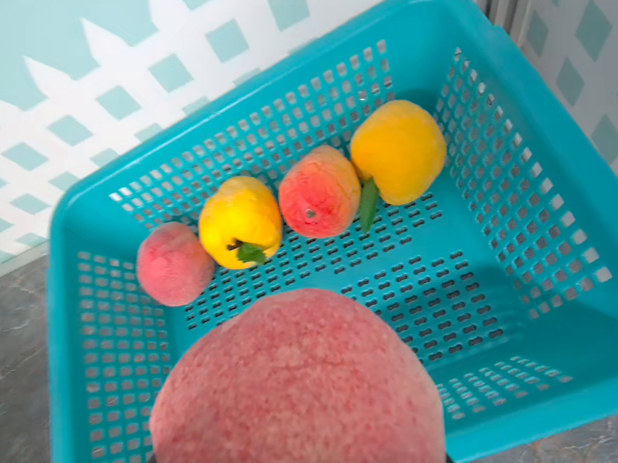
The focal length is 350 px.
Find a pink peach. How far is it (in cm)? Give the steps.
Location: (175, 268)
Edges: (145, 290), (200, 242)
Size in pixels = √((200 - 145)² + (290 - 242)²) = 73 px
Physical size ≈ 6.1 cm
Distance = focal length · physical size / size in pixels = 350 · 6.1 / 73 = 29.2 cm
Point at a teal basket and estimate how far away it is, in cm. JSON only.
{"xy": [516, 275], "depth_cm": 25.0}
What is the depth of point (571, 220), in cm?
20.1
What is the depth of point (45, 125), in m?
0.353
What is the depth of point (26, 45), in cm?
29.0
